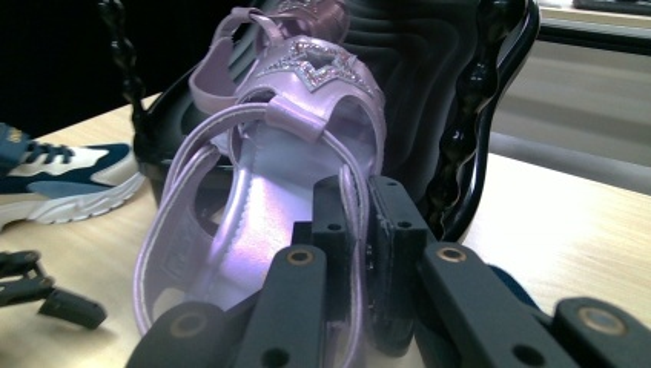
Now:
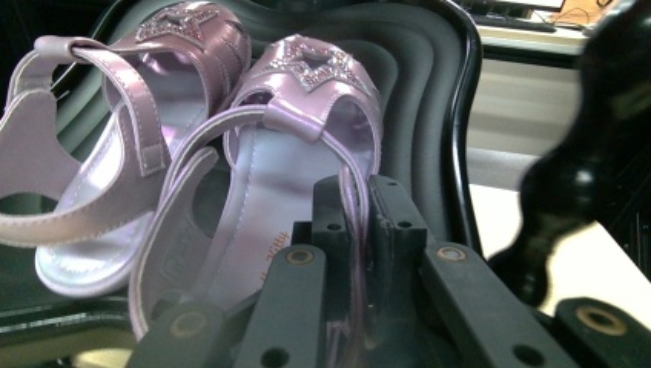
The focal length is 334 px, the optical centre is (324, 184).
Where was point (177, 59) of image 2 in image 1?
[300, 26]
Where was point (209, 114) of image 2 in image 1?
hidden
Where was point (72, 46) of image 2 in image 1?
[248, 13]
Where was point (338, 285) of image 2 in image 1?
on the gripper
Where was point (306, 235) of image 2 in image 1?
on the gripper
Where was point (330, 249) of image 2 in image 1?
on the gripper
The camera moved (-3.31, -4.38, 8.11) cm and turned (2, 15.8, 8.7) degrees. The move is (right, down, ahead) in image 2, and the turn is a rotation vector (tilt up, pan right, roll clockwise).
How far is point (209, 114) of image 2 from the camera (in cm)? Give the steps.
Same point in image 1: hidden, so can't triangulate
Depth ≈ 17.3 cm
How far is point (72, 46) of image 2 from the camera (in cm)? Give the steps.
Same point in image 1: (248, 13)
Lens distortion: small
Without the rotation = (248, 13) rotated by (-2, -15.8, -8.7) degrees = (116, 30)
Disparity in x = 116 − 72 = 44 px
Pixels from centre = 116 − 324 = -208 px
Depth = (focal length × move right − pixels from centre × move ahead) / disparity = (334 × (-3.31) − (-208) × 8.11) / 44 = (-1105.54 − (-1686.88)) / 44 = 581.34 / 44 = 13.2 cm
